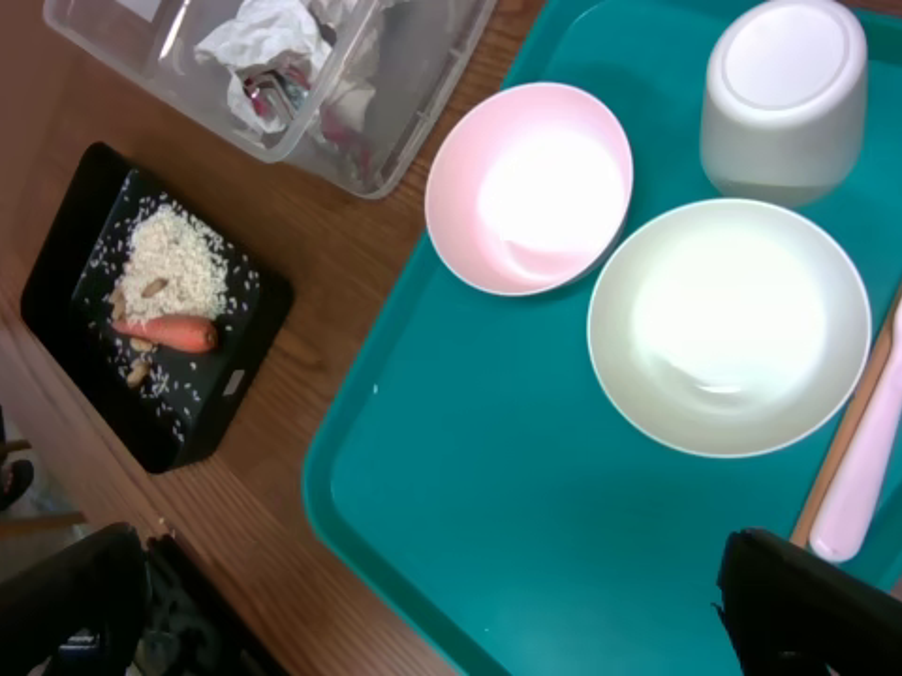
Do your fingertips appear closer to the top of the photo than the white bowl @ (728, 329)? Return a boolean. false
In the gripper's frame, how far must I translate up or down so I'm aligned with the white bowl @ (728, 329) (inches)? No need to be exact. down 2 inches
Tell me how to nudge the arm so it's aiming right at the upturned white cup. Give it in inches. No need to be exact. right 6 inches, then up 2 inches
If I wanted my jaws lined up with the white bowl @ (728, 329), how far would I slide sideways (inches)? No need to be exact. right 6 inches
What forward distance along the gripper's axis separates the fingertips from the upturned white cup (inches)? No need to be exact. roughly 8 inches
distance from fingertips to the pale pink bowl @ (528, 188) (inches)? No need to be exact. roughly 12 inches
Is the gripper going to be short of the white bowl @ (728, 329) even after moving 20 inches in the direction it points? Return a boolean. false
